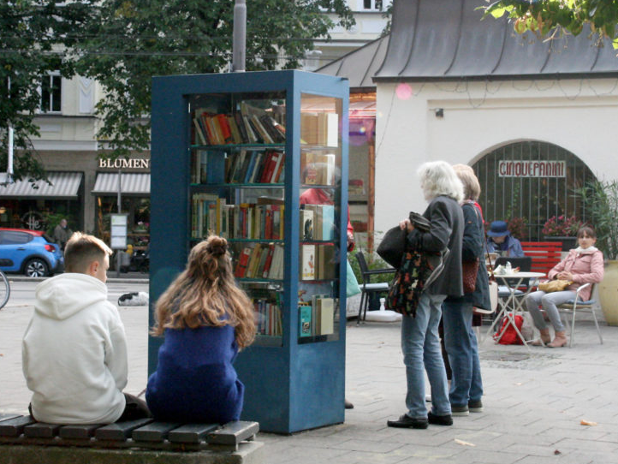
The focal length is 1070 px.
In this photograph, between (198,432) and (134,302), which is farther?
(134,302)

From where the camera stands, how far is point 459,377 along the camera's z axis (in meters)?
8.00

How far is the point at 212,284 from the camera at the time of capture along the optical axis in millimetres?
5181

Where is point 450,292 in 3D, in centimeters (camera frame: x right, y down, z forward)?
(100, 43, 762)

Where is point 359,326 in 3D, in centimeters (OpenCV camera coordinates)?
(70, 130, 1474)

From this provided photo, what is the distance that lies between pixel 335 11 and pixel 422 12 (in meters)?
11.7

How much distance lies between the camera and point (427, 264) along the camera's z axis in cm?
739

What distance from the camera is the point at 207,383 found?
16.4ft

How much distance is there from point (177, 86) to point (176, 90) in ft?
0.08

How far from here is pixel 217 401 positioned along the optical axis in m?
5.01

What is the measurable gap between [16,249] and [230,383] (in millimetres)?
25803

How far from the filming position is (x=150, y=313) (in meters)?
7.49

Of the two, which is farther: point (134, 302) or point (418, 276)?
point (134, 302)

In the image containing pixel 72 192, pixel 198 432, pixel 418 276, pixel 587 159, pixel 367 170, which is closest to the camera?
pixel 198 432

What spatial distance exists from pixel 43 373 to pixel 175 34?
21679 mm

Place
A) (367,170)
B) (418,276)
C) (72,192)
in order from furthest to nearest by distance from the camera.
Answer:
(72,192) > (367,170) > (418,276)

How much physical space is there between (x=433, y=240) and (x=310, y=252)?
33.4 inches

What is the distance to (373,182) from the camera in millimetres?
18346

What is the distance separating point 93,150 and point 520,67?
2338 centimetres

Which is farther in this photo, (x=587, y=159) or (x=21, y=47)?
(x=21, y=47)

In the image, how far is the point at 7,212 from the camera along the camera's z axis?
3727 cm

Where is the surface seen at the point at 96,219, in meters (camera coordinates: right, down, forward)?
(-7.37, -0.43, 37.06)

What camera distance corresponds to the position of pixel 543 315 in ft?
41.6
